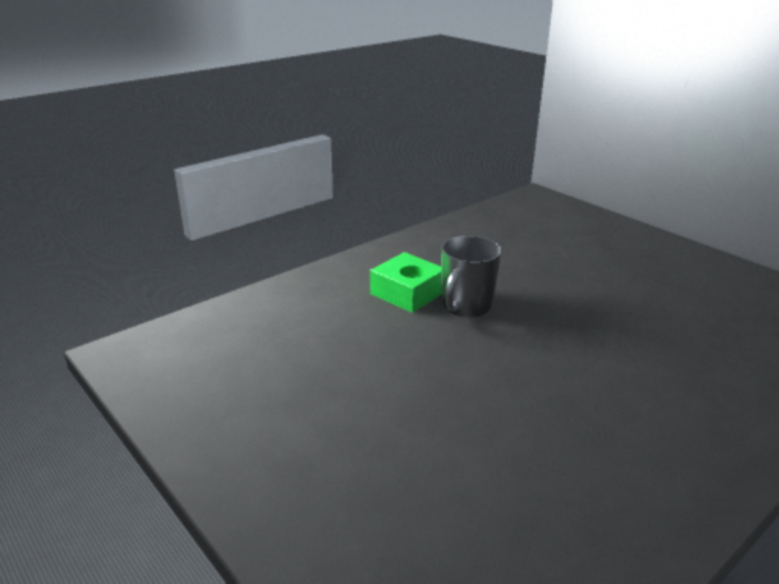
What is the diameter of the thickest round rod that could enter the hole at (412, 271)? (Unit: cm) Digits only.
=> 4
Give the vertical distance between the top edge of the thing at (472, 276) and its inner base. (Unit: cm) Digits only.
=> 9
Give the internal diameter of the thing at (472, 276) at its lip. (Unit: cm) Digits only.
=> 8
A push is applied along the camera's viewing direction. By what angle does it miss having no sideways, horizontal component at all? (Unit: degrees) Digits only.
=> 60
